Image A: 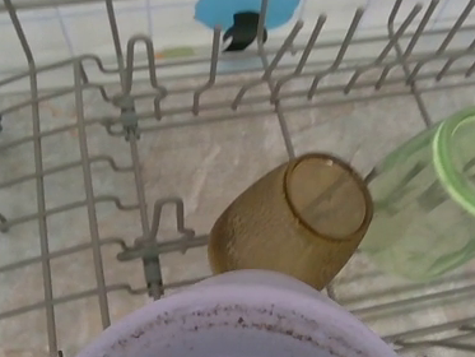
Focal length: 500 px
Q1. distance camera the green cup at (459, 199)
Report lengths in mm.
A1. 241 millimeters

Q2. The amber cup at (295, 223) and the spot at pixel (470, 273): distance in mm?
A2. 200 millimeters

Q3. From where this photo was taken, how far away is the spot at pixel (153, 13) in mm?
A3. 423 millimeters

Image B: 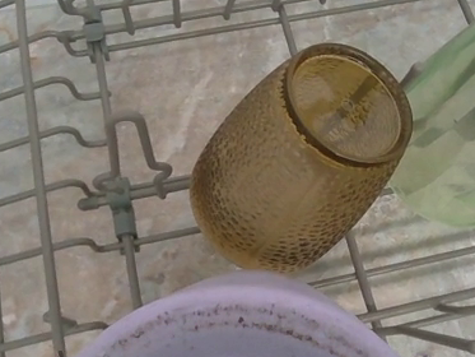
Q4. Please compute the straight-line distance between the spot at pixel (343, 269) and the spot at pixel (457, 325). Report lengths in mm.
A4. 68 millimeters

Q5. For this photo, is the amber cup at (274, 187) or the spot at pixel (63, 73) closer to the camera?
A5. The amber cup at (274, 187)

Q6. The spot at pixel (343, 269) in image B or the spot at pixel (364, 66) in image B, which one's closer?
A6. The spot at pixel (364, 66) in image B

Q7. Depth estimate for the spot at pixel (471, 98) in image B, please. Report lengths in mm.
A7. 190 millimeters

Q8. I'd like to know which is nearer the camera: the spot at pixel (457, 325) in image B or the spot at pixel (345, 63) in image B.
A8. The spot at pixel (345, 63) in image B

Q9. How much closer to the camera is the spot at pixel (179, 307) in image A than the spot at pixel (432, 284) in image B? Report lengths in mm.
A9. 204 millimeters

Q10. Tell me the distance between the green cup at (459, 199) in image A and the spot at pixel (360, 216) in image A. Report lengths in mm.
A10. 48 millimeters

